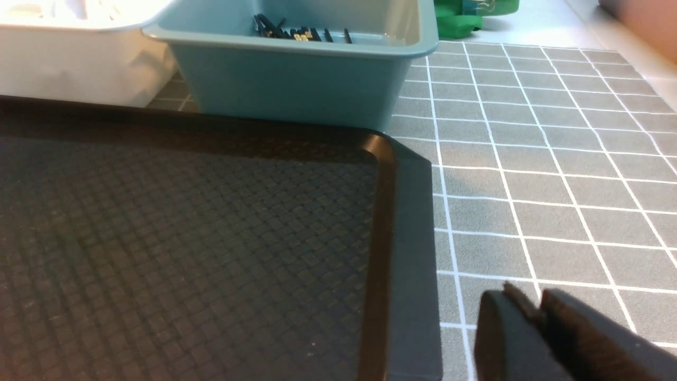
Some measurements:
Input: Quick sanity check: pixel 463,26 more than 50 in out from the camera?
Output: no
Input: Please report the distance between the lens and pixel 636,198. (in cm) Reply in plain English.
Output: Pixel 636,198 lies at roughly 39.0 cm from the camera.
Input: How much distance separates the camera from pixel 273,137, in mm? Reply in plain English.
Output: The range from the camera to pixel 273,137 is 417 mm.
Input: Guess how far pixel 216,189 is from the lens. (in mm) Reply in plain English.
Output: Pixel 216,189 appears at a camera distance of 363 mm.
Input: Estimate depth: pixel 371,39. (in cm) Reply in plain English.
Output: From the lens, pixel 371,39 is about 60.4 cm away.
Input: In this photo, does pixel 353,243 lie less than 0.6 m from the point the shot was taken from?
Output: yes
